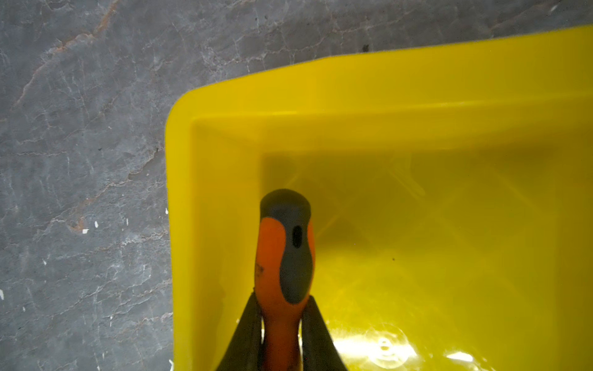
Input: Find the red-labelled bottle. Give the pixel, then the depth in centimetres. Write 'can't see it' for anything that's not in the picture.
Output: can't see it
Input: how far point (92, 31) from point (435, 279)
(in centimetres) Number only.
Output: 30.8
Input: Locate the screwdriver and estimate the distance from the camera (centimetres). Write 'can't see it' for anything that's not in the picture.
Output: (284, 257), 7.7 cm
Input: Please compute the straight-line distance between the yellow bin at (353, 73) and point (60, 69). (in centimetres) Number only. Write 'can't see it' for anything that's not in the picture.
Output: 25.9
